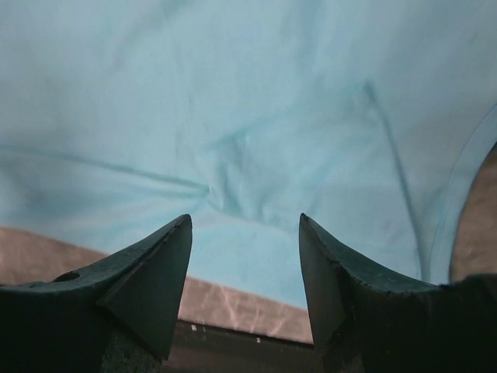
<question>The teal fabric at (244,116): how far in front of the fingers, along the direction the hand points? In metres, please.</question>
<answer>0.135 m</answer>
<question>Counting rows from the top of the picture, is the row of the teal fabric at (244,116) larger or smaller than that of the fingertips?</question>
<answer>smaller</answer>
